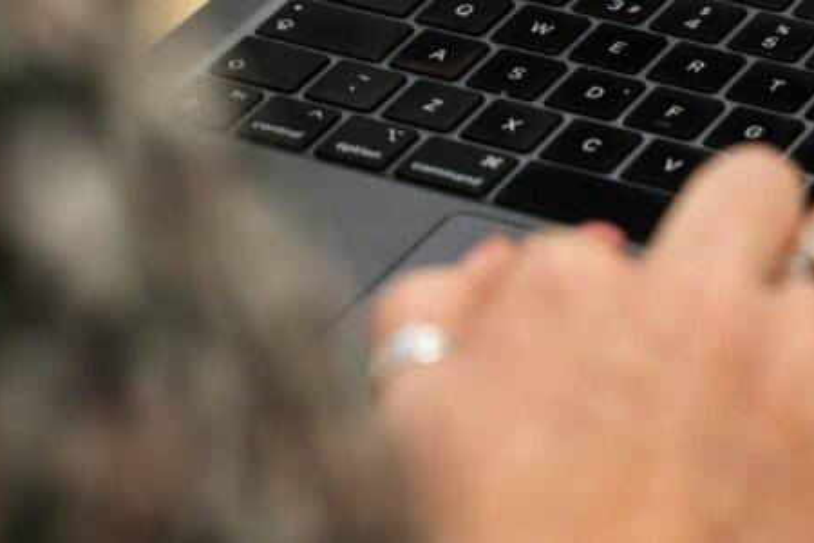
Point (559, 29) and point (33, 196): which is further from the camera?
point (559, 29)
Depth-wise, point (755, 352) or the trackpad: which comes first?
point (755, 352)
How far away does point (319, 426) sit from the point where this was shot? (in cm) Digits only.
43.9
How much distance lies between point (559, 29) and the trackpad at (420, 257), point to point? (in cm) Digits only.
8.5
